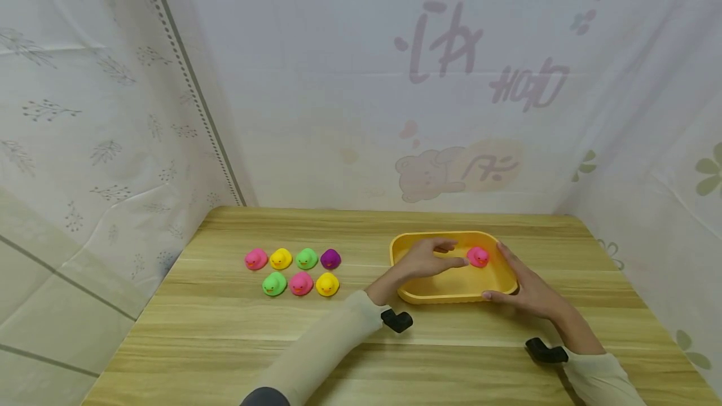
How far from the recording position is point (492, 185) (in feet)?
2.166

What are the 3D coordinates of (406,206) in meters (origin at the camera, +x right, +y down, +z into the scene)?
(0.099, 0.010, 0.692)

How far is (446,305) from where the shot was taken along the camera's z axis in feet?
1.740

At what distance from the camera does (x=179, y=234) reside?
58.3 cm

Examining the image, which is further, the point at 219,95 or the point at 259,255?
the point at 259,255

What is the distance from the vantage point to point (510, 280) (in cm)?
54.4

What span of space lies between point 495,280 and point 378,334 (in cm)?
28.0

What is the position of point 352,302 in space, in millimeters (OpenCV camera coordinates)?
(-25, 170, 405)

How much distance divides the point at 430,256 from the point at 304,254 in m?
0.268

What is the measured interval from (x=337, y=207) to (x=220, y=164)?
0.967ft

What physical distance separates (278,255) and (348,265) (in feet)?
0.504

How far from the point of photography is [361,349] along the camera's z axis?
18.49 inches

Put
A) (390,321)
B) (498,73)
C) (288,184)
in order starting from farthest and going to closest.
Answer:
(288,184) → (498,73) → (390,321)

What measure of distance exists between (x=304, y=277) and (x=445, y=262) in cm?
27.9

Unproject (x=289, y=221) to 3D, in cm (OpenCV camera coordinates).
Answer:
(-20.5, 5.2, 67.9)

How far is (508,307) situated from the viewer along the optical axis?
526mm

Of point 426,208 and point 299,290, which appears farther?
point 426,208

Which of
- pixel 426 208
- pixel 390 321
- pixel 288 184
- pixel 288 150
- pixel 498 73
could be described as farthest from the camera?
pixel 426 208

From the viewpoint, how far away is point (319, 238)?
0.652 meters

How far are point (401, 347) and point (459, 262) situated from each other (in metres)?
0.199

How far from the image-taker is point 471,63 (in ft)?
1.486

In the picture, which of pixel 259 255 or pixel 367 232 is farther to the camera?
pixel 367 232

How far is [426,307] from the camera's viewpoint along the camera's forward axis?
1.727 feet
